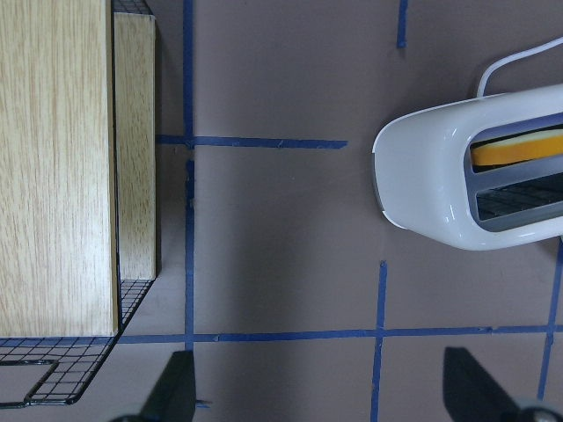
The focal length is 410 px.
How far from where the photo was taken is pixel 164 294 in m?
0.48

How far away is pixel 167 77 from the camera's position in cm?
44.6

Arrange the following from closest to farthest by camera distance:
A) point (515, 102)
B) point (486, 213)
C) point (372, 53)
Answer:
point (515, 102) < point (486, 213) < point (372, 53)

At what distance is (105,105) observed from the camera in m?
0.28

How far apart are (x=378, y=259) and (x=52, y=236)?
360 mm

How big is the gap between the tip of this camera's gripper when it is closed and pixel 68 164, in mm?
219

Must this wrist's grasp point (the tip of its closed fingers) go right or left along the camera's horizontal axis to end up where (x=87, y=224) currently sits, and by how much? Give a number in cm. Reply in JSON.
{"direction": "left", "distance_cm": 15.0}

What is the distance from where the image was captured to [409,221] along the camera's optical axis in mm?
423

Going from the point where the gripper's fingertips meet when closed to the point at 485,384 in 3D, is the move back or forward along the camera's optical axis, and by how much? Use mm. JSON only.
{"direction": "back", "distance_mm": 42}

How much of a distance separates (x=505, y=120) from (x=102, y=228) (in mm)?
323

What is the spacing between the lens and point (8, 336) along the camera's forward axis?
0.29m

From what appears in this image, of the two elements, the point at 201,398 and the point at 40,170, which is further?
the point at 201,398

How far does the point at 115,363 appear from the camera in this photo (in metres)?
0.49

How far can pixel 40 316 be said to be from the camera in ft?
0.96

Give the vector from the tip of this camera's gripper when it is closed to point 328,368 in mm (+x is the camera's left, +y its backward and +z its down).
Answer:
(-45, -360, 142)

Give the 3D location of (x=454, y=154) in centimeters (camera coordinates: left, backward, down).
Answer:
(-13.8, -33.0, -4.7)

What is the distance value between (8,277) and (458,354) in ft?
0.97

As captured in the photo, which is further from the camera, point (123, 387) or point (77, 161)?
point (123, 387)

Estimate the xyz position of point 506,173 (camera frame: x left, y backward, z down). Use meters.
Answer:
(-0.188, -0.344, -0.033)

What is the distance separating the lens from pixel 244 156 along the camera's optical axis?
1.538 feet

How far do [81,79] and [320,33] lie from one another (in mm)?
281

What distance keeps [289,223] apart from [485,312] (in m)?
0.29

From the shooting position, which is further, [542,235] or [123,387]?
[123,387]

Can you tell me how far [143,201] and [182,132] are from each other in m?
0.09

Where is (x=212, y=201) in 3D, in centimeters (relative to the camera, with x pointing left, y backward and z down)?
(8.3, -47.2, -1.3)

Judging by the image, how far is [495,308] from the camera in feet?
1.76

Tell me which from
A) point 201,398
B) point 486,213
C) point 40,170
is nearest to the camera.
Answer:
point 40,170
